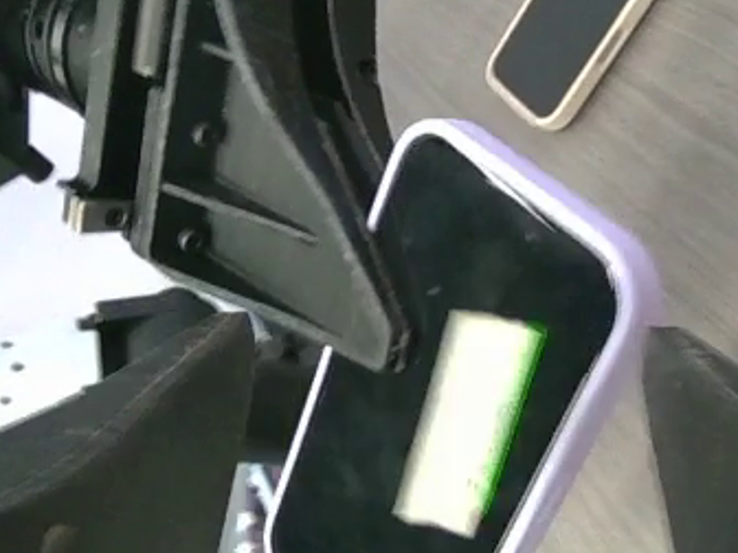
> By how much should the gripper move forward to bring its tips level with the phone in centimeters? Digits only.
0.8
